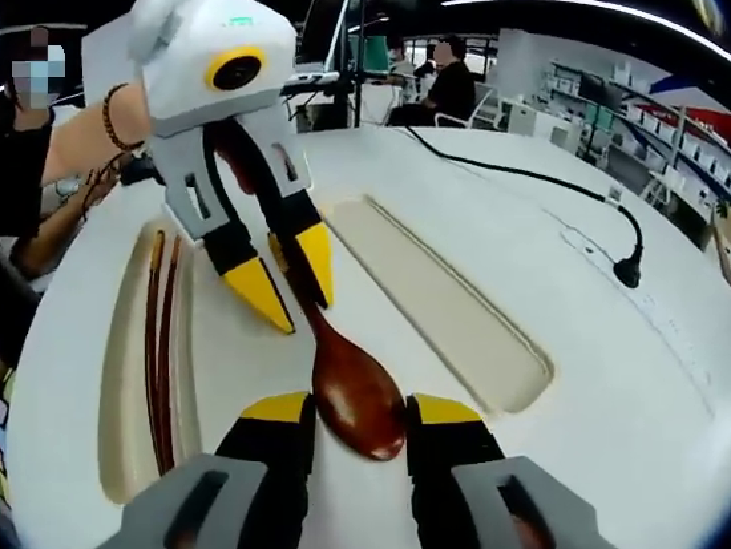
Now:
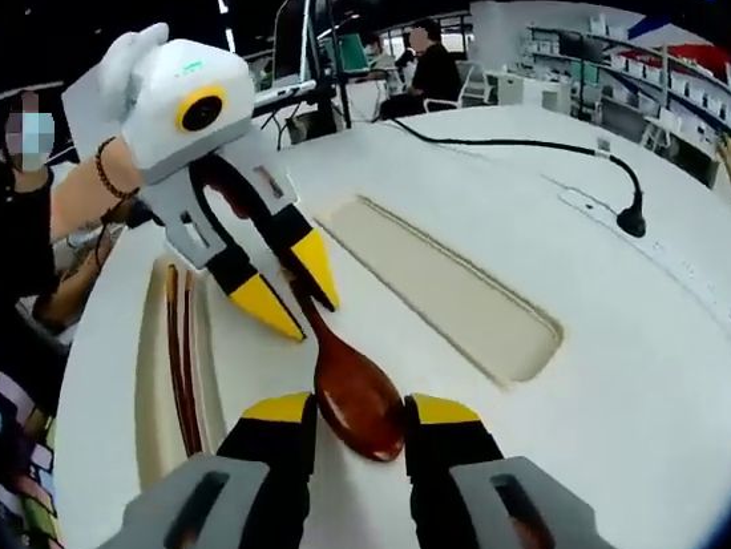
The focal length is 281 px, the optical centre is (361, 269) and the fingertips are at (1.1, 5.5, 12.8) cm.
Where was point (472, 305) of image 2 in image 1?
[467, 325]
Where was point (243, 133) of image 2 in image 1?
[268, 105]
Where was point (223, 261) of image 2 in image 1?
[223, 236]
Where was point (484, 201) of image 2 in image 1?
[488, 225]
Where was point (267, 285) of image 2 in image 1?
[265, 270]
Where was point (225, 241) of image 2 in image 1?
[228, 214]
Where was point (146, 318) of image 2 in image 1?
[126, 282]
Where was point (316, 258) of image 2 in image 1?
[319, 251]
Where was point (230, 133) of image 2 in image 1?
[256, 101]
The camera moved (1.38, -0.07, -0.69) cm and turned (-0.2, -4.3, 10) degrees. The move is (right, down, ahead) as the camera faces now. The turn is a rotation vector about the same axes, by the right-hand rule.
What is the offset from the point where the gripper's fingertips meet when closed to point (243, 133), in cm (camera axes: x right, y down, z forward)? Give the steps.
In image 1: (268, 105)
Lens distortion: significant, but it mostly cancels in the depth
Without the rotation = (268, 105) rotated by (0.2, 4.3, -10) degrees = (264, 124)
Disparity in x = 264 - 243 = 21 px
Pixels from centre = 264 - 361 = -97 px
Depth = (focal length * move right - pixels from centre * move ahead) / disparity = (281 * 1.38 - (-97) * (-0.69)) / 21 = (387.78 - 66.93) / 21 = 320.85 / 21 = 15.3 cm
Right of the camera ≈ -7.5 cm
Down from the camera ≈ -8.7 cm
From the fingertips = (right, down, depth) - fingertips = (-7.5, -8.7, 15.3) - (1.1, 5.5, 12.8) = (-8.6, -14.2, 2.5) cm
Between the fingers? no
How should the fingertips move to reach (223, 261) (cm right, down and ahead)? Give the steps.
In image 1: (223, 236)
Lens distortion: small
Without the rotation = (223, 236) rotated by (0.2, 4.3, -10) degrees = (245, 258)
Disparity in x = 245 - 223 = 22 px
Pixels from centre = 245 - 361 = -116 px
Depth = (focal length * move right - pixels from centre * move ahead) / disparity = (281 * 1.38 - (-116) * (-0.69)) / 22 = (387.78 - 80.04) / 22 = 307.74 / 22 = 14.0 cm
Right of the camera ≈ -7.5 cm
Down from the camera ≈ -0.4 cm
From the fingertips = (right, down, depth) - fingertips = (-7.5, -0.4, 14.0) - (1.1, 5.5, 12.8) = (-8.6, -5.9, 1.2) cm
Between the fingers? no
